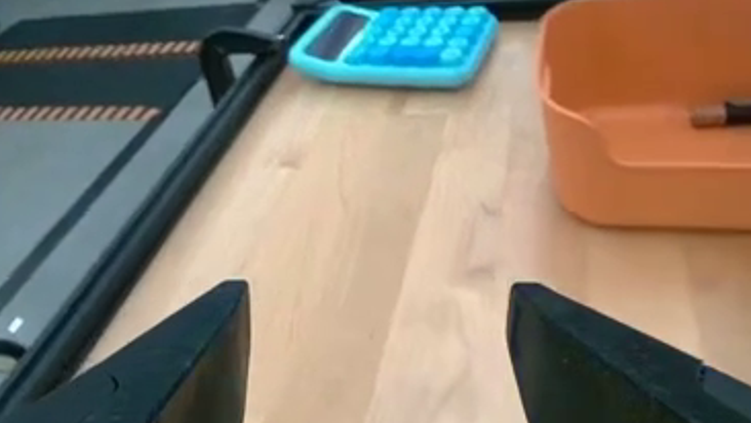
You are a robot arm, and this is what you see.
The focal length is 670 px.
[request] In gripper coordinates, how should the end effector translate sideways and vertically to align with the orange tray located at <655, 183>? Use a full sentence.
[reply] In the gripper frame, pointing the fingers straight at the orange tray located at <655, 183> calls for a shift of 14.9 cm to the right and 5.1 cm down.
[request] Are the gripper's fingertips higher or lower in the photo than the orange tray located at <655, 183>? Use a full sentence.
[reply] In the photo, the gripper's fingertips appear lower than the orange tray located at <655, 183>.
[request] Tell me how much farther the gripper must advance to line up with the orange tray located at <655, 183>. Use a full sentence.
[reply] For the fingertips to be even with the orange tray located at <655, 183>, the arm must advance 21.3 cm.
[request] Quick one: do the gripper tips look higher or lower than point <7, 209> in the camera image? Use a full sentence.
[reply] In the camera image, the gripper tips appear lower than point <7, 209>.
